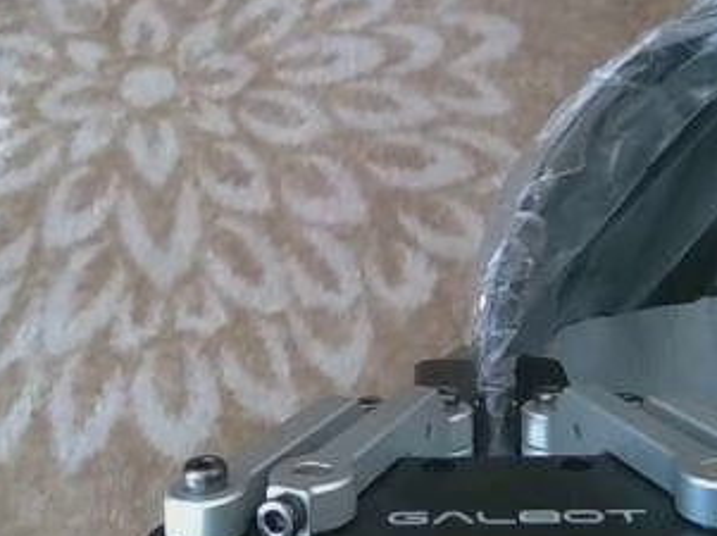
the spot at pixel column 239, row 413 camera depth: 478mm.
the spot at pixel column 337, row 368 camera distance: 488mm.
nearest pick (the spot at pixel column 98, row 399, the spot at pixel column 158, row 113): The spot at pixel column 98, row 399.
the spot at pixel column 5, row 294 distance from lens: 505mm.
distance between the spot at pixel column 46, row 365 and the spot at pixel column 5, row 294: 47mm.
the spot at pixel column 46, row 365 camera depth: 488mm.
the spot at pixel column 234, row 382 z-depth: 485mm.
